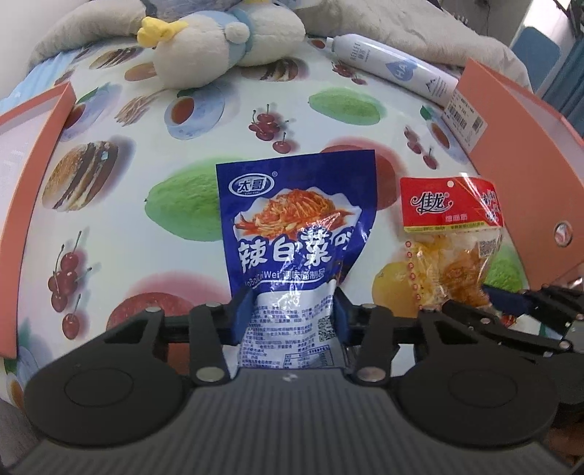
[request] how far away is the white spray can located at (x=394, y=69) from the camera in this shot
[reply] I'd say 36.6 cm.
[request] Distance of the blue snack packet located at (x=292, y=227) from the lens?
[reply] That's 17.1 cm.
[request] How far would I have to move to get from the blue snack packet located at (x=292, y=227) to the fruit-print tablecloth located at (x=183, y=110) in a straight line?
[reply] Estimated: 21.6 cm.
[request] Who is nearer to the camera, the spot at pixel (x=391, y=169) or the spot at pixel (x=96, y=316)?
[reply] The spot at pixel (x=96, y=316).
